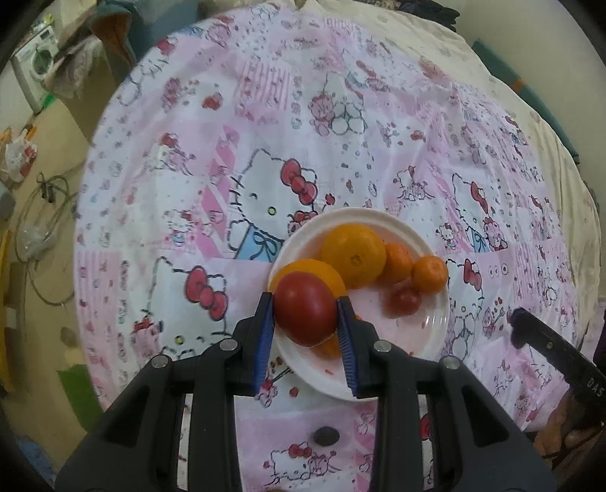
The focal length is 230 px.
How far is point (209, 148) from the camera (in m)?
0.236
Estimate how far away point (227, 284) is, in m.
0.198
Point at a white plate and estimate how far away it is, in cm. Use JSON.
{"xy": [419, 333], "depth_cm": 22.4}
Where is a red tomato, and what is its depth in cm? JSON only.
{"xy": [303, 301], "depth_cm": 10.4}
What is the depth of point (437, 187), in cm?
30.5
